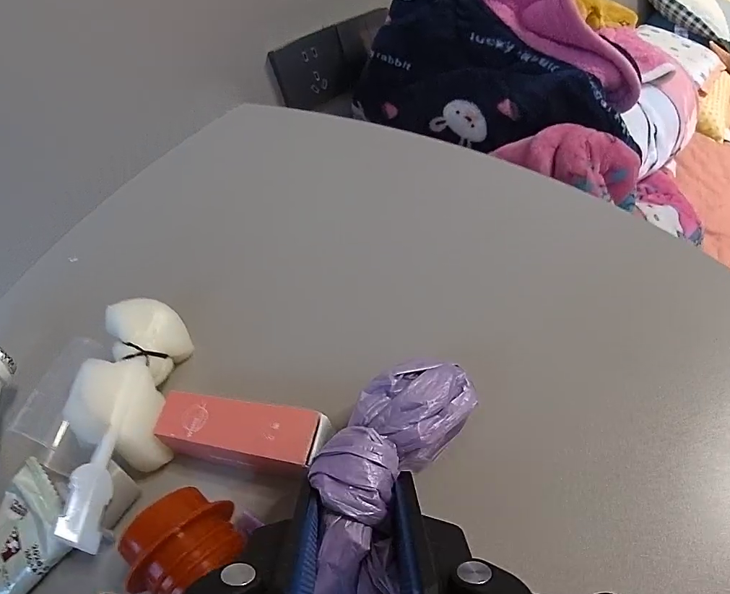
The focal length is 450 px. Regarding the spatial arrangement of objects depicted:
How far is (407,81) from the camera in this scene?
1.290ft

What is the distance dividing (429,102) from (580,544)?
37.0cm

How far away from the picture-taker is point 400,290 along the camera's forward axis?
192mm

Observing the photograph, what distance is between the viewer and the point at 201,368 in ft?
0.611

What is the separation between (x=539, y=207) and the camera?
212 mm

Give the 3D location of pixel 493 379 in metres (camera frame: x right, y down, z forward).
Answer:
(0.047, 0.029, 0.154)

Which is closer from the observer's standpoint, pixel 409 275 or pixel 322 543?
pixel 322 543

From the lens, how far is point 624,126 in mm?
317

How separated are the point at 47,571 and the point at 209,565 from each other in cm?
10.6

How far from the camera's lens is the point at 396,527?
0.090 meters

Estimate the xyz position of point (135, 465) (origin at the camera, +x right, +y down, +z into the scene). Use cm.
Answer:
(-8.8, 6.1, 14.4)

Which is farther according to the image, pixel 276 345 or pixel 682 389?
pixel 276 345

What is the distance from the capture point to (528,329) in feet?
0.544

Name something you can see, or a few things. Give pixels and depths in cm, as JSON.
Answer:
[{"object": "knotted bag", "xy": [393, 428], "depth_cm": 11.3}, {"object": "grey table", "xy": [501, 297], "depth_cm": 17.9}]

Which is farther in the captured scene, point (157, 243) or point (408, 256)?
point (157, 243)

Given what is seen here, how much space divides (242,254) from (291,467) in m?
0.135

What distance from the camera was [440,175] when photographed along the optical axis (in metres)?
0.244

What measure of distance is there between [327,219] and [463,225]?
0.072 metres
